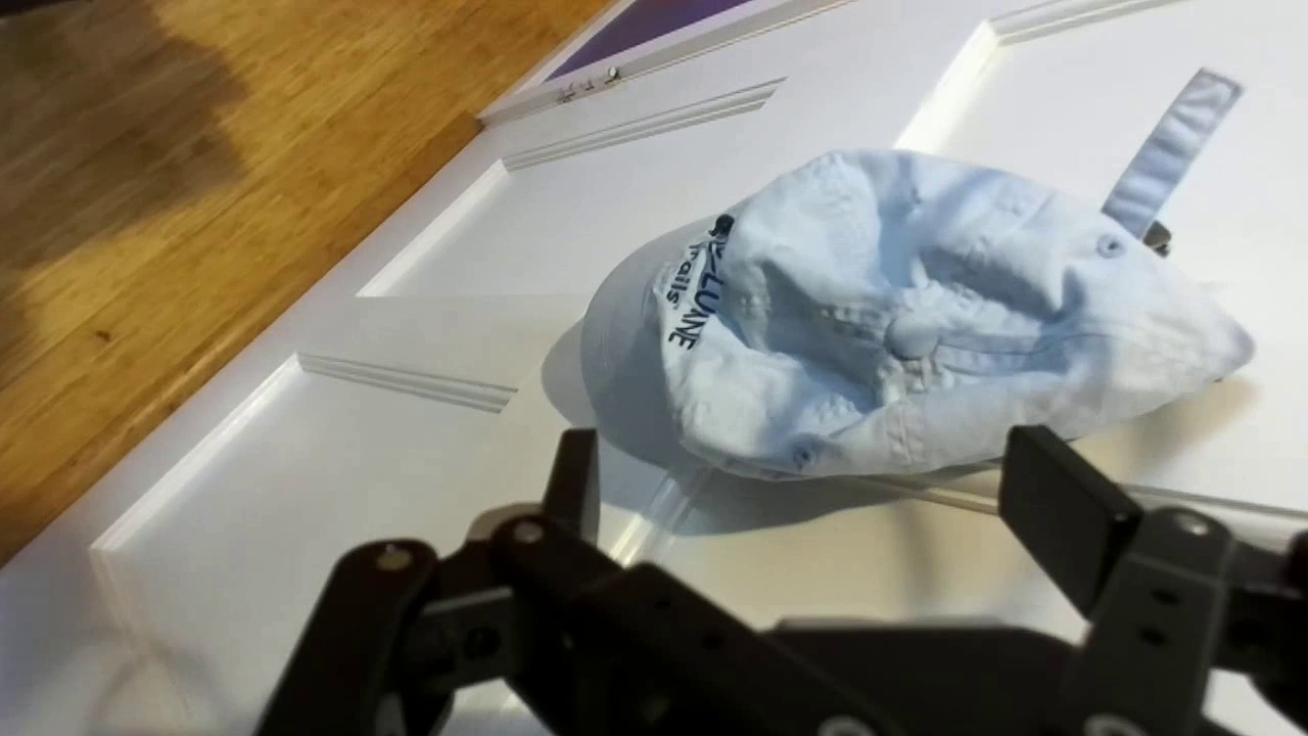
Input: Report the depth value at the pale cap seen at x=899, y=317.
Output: about 26.0 centimetres
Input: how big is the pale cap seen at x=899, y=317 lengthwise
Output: about 19.1 centimetres
